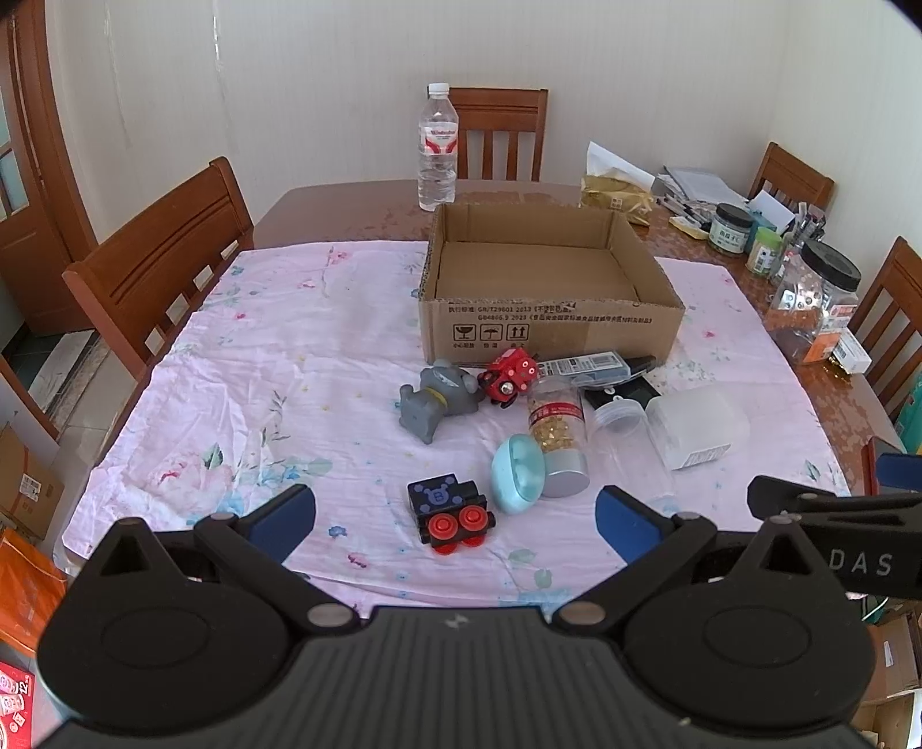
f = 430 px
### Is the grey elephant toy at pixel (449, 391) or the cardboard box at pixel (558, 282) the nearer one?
The grey elephant toy.

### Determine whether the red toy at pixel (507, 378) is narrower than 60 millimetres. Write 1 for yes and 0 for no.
1

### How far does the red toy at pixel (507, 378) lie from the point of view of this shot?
353 millimetres.

